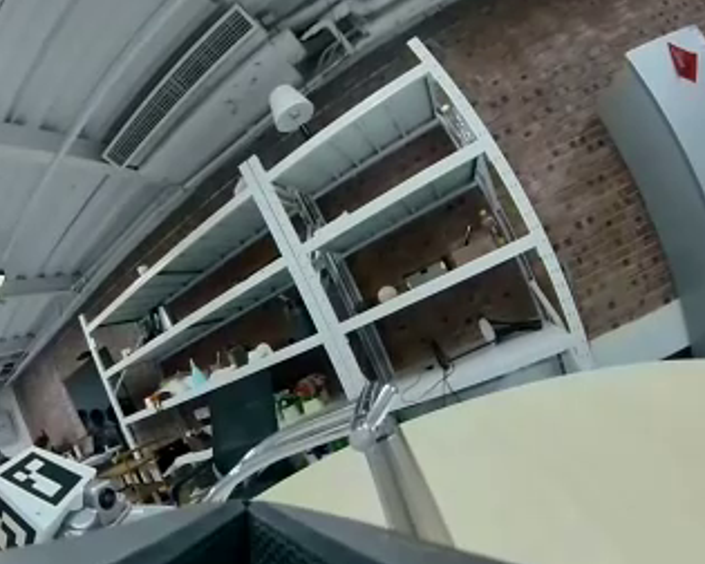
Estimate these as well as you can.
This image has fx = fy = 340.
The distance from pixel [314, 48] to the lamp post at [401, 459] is 2.39 metres.
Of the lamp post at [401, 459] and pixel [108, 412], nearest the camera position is the lamp post at [401, 459].
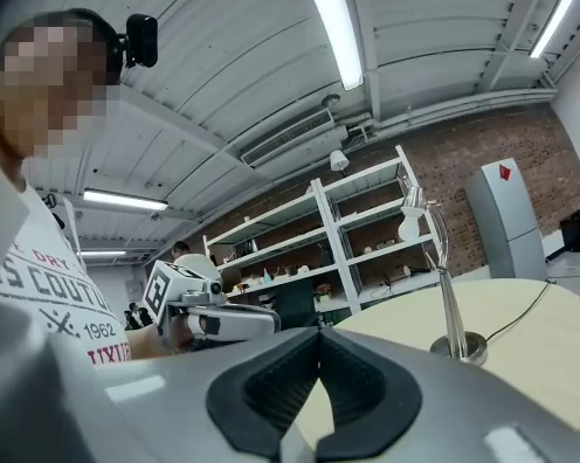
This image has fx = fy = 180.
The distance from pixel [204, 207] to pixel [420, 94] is 4.24 metres.
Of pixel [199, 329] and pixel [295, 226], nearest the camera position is pixel [199, 329].
